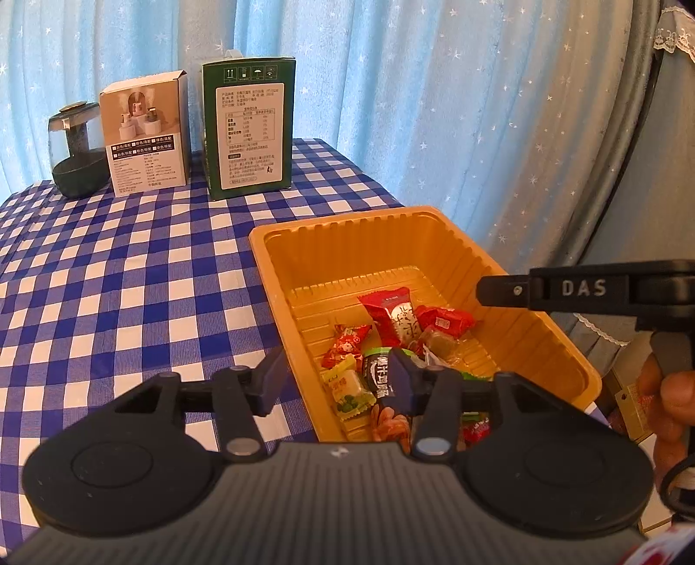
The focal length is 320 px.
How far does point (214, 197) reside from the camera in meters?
0.444

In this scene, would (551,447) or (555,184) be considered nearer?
(551,447)

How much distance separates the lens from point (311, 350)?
0.275 metres

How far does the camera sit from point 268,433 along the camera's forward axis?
215 millimetres

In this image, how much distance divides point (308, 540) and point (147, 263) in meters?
0.370

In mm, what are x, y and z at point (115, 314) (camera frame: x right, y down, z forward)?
(-226, 40, 272)

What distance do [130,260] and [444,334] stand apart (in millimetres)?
353

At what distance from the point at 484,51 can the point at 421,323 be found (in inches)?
29.06

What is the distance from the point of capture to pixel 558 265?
1.033 metres

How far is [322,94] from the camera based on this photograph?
66.4 centimetres

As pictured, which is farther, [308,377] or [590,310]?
[308,377]

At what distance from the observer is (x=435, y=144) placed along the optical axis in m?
0.785

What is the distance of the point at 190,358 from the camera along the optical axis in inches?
9.95

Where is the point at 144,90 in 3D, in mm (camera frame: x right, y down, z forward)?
(-290, -275, 364)

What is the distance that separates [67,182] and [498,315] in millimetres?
672

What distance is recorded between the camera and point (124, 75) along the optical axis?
0.551 m

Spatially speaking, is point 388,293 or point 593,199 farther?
point 593,199
